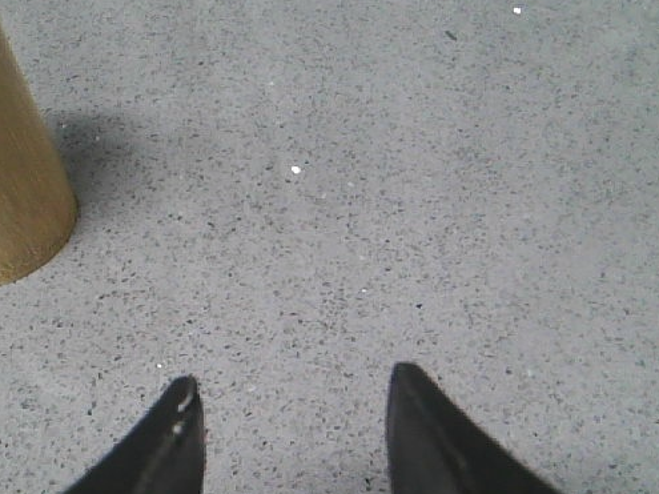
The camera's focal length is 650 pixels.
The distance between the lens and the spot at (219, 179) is 35 cm.
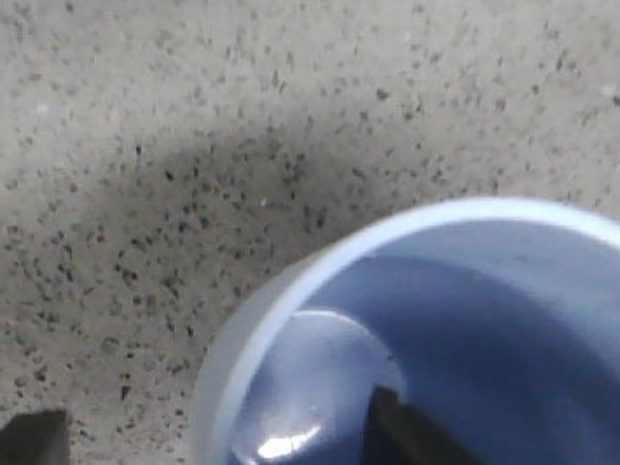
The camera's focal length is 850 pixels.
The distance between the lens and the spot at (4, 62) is 20 cm.
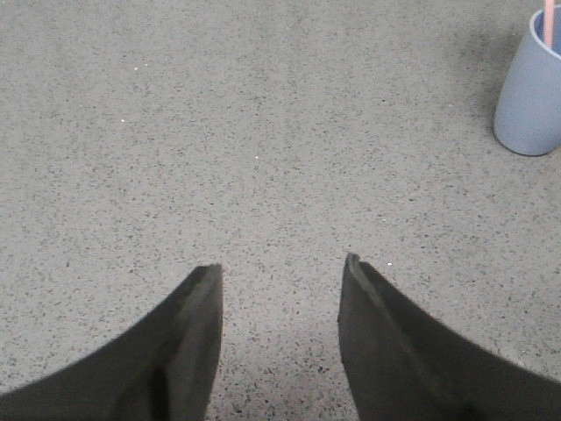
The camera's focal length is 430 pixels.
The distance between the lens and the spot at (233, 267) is 32 cm.
